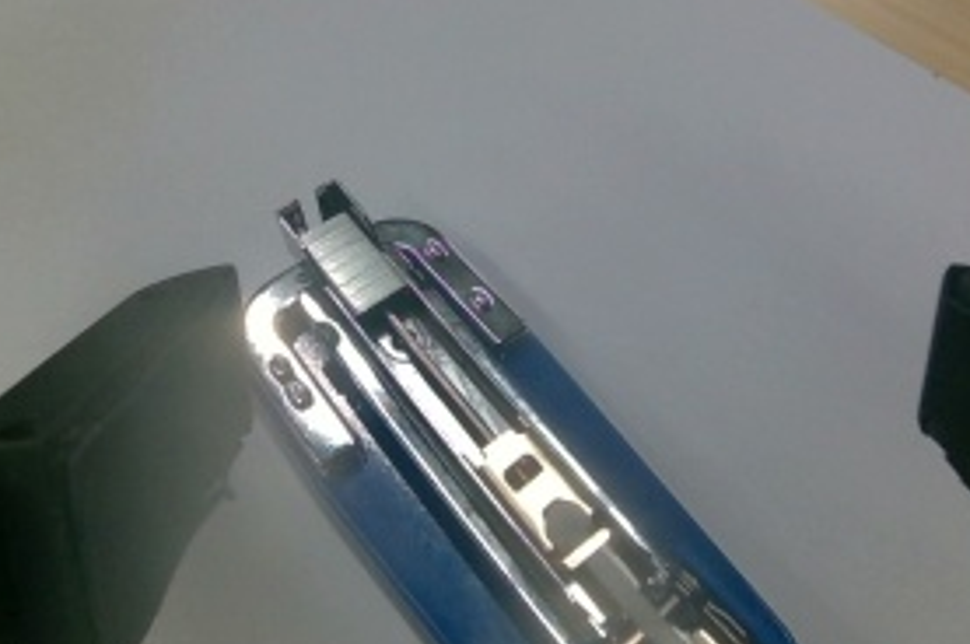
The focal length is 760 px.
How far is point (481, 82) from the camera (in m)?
0.24
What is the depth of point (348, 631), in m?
0.14
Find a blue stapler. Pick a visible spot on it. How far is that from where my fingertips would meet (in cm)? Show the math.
Where the fingertips would meet: pixel (577, 291), depth ~ 11.2 cm
Blue stapler: pixel (548, 561), depth ~ 12.4 cm
Forward = object depth - fingertip depth = 12.4 - 11.2 = 1.2 cm
Right of the fingertips ~ -0.4 cm
Down from the fingertips ~ 4.5 cm
Total distance = sqrt(forward**2 + right**2 + down**2) = sqrt(1.2**2 + (-0.4)**2 + 4.5**2) = 4.7 cm
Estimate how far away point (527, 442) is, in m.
0.14
